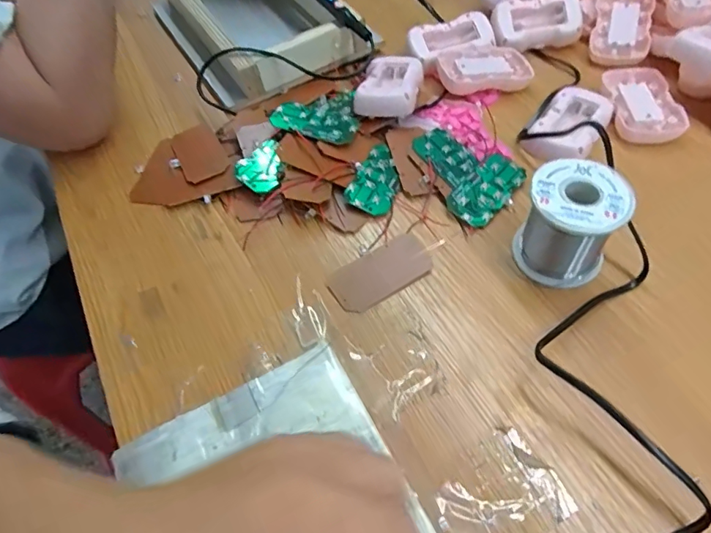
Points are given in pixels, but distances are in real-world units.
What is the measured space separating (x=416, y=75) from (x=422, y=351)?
10.58 inches

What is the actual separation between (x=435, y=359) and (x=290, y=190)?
0.17 m

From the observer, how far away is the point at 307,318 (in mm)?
330

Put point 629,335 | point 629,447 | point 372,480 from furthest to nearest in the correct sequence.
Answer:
1. point 629,335
2. point 629,447
3. point 372,480

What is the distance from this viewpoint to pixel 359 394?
295 millimetres

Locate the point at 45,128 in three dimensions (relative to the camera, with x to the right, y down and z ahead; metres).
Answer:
(-0.271, -0.121, 0.435)

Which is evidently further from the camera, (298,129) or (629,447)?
(298,129)

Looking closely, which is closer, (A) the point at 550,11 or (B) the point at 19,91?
(B) the point at 19,91

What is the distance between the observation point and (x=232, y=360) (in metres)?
0.32

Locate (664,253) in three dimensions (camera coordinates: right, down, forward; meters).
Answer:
(0.229, -0.009, 0.343)

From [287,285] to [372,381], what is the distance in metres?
0.10

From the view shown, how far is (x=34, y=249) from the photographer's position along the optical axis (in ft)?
1.82

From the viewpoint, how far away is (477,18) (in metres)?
0.49

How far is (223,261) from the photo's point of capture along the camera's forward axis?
1.184 feet

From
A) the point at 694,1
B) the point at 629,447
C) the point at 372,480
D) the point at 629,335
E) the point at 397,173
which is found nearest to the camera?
the point at 372,480

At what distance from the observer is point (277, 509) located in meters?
0.16

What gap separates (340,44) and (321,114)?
0.351 feet

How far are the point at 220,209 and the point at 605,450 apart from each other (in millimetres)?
326

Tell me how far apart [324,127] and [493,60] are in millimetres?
190

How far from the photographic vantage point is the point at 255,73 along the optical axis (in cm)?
46.9

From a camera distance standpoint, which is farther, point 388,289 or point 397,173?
point 397,173

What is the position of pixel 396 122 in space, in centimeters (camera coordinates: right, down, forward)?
(3.7, -12.8, 42.6)

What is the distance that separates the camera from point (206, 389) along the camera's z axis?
0.30 metres
